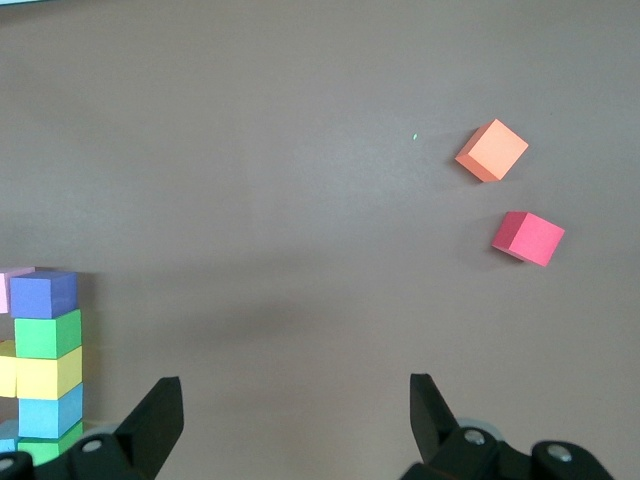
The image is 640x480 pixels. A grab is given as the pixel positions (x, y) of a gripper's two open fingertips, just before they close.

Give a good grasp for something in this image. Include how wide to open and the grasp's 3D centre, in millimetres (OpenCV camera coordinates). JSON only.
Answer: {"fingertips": [[463, 134], [512, 170]], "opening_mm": 90, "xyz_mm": [243, -131, 564]}

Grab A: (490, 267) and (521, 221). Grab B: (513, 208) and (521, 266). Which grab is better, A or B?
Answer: B

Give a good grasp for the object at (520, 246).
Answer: [[509, 264], [534, 209]]

